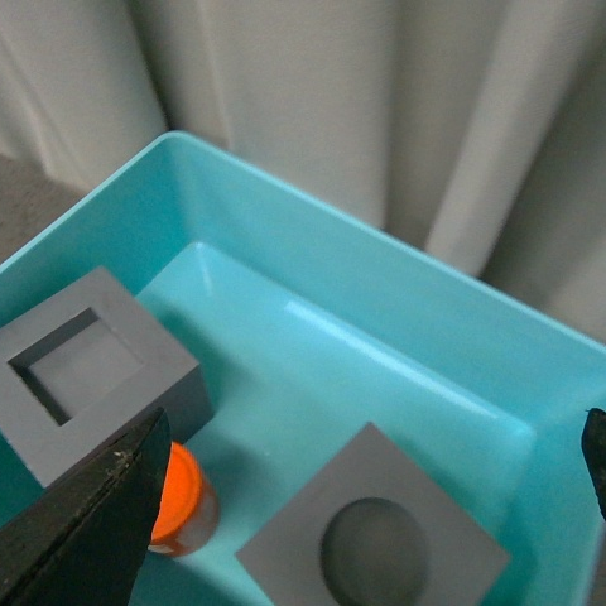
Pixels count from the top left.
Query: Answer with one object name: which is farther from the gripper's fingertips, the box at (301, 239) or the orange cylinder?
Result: the box
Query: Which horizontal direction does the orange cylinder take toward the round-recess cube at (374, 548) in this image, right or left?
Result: right
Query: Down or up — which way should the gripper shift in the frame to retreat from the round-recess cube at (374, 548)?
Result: up
